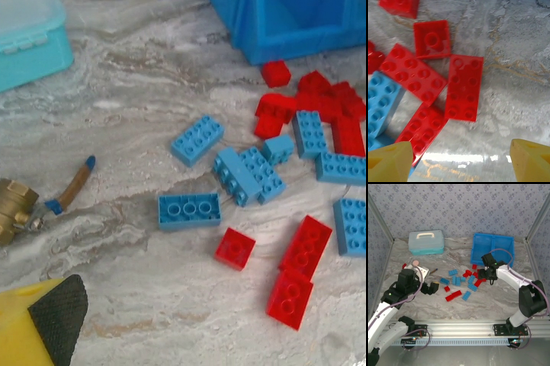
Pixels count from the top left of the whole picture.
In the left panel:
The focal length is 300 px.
How far apart sideways are the gripper tips and the brass valve at column 8, row 209, and in what direction? Round it. -> It comes to 0.20 m left.
Can you confirm the jaws are lined up with the small red square brick at column 236, row 248 to within 0.05 m? (Y/N) -> N
Report the distance the brass valve at column 8, row 209 lies ahead of the fingertips along the gripper's heading. Round it. -> It's 0.17 m.
What's the along-axis gap between the gripper tips and the small red square brick at column 236, row 248? Round it. -> The small red square brick at column 236, row 248 is 0.17 m ahead.
